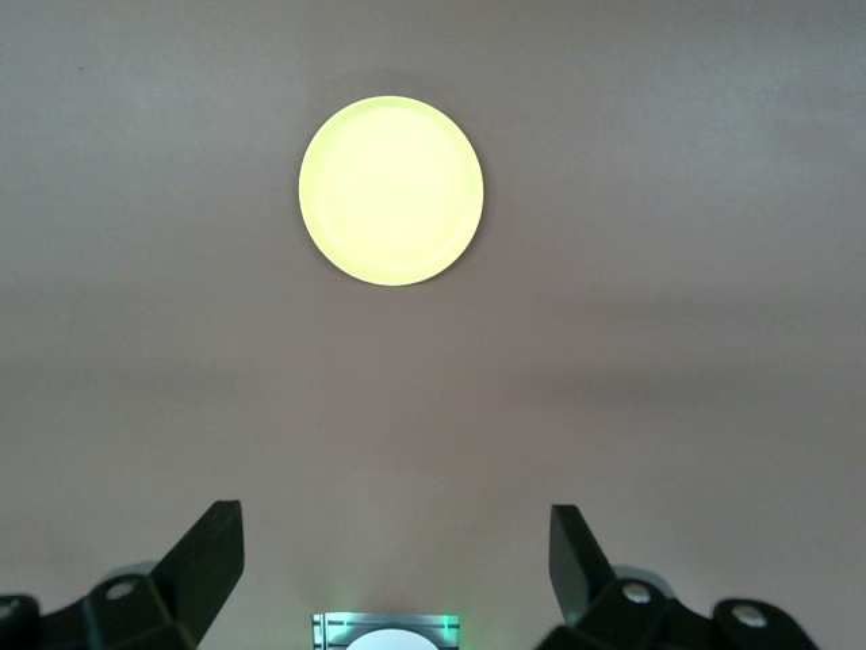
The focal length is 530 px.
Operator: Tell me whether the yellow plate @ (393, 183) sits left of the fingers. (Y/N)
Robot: Y.
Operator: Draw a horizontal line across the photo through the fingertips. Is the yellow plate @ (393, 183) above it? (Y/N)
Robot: Y.
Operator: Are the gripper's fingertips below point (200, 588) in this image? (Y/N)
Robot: N.
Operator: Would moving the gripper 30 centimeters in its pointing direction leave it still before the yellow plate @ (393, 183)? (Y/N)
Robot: Y.
